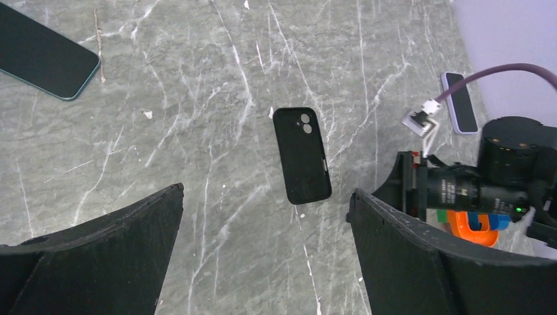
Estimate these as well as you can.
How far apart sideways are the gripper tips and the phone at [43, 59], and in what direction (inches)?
10.6 in to the left
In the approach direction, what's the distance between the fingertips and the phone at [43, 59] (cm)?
21.4 cm
